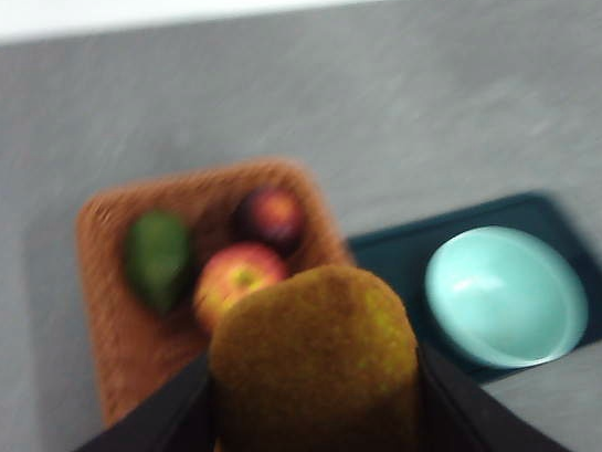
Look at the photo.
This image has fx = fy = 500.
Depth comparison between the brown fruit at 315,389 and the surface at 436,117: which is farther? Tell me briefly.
My answer is the surface at 436,117.
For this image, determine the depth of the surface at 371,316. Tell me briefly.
Somewhere near 0.099 meters.
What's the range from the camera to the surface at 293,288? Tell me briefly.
I'd say 0.106 meters.
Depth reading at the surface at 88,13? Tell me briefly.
About 0.597 meters from the camera.
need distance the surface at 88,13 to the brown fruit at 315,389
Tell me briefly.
Looks like 0.624 meters.
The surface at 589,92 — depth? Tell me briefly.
Roughly 0.643 meters.
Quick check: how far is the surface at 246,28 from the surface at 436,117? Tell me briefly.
Around 0.265 meters.
